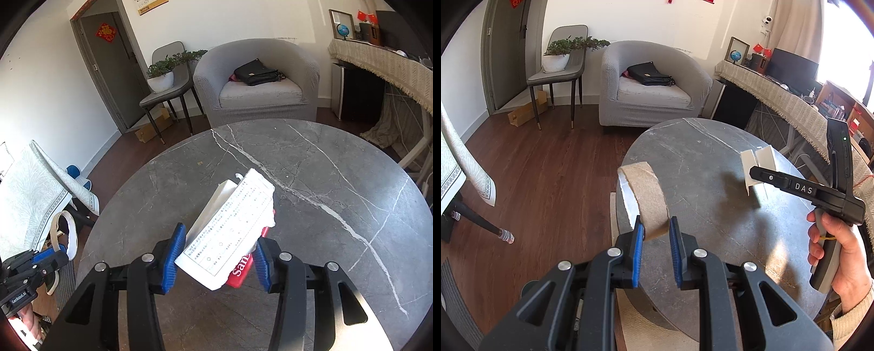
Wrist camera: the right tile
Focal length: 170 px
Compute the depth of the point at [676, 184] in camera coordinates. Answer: roughly 21.3 centimeters
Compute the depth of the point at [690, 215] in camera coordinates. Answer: roughly 18.5 centimeters
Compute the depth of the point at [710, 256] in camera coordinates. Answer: roughly 7.6 centimeters
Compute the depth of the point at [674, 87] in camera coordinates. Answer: roughly 107.3 centimeters
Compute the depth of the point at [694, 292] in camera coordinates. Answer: roughly 12.4 centimeters
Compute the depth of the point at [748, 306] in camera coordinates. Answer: roughly 4.6 centimeters
